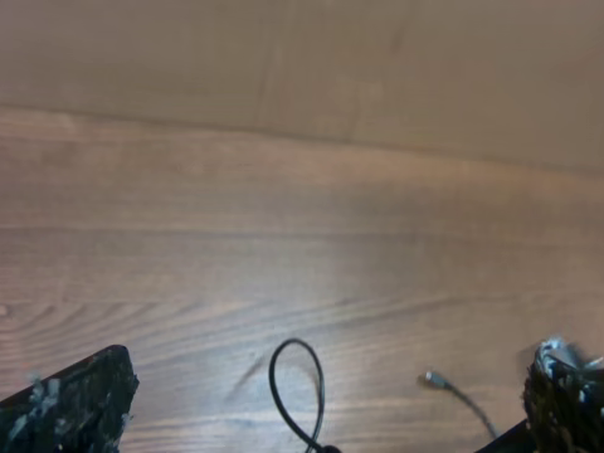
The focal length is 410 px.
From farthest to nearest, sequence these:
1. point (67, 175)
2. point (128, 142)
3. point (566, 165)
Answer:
point (566, 165), point (128, 142), point (67, 175)

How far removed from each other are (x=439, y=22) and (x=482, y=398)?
0.46 meters

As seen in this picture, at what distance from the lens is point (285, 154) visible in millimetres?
603

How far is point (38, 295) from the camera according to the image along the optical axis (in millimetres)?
441

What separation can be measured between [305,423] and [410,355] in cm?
15.6

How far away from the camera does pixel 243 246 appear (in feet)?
1.71

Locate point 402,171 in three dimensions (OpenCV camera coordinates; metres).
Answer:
(0.161, -0.087, 0.643)

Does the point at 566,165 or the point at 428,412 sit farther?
the point at 566,165

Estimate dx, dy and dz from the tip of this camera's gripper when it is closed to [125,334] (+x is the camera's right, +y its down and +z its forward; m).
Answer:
(-0.191, 0.079, 0.348)

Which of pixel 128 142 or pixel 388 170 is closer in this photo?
pixel 128 142

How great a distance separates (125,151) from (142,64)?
113mm

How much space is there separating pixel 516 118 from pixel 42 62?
25.57 inches

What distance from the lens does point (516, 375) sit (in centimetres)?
52.4

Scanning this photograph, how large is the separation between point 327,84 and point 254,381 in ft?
1.24

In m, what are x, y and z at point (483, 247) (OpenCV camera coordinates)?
(0.283, 0.032, 0.613)

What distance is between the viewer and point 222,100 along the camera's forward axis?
0.55 meters

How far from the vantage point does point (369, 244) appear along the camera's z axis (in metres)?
0.56

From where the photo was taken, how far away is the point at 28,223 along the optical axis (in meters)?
0.47

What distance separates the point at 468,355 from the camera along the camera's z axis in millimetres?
521

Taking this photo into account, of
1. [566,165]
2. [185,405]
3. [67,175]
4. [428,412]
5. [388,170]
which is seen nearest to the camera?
[185,405]

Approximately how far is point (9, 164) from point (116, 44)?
188mm

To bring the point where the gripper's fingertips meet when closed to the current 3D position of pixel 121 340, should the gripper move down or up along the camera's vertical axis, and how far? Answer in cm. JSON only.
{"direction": "down", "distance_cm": 8.4}

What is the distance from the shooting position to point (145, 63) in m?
0.49

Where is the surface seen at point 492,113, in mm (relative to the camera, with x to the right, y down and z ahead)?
(297, -175, 611)

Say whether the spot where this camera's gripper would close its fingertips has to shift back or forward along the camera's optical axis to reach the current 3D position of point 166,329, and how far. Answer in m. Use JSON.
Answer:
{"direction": "forward", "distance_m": 0.359}

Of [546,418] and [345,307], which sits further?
[345,307]

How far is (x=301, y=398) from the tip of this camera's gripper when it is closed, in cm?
39.0
